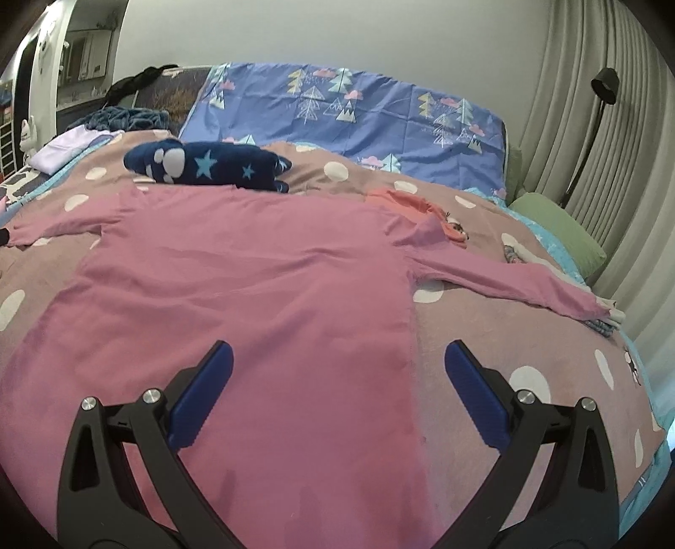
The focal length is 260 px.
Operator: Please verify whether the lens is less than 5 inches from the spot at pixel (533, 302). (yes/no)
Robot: no
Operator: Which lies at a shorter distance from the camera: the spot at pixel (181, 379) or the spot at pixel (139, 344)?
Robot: spot at pixel (181, 379)
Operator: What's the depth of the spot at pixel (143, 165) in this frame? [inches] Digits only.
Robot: 16.3
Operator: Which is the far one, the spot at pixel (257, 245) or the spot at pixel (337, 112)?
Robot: spot at pixel (337, 112)
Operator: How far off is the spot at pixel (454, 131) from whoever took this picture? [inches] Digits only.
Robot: 37.9
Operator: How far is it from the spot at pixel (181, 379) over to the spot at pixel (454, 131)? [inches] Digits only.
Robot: 48.9
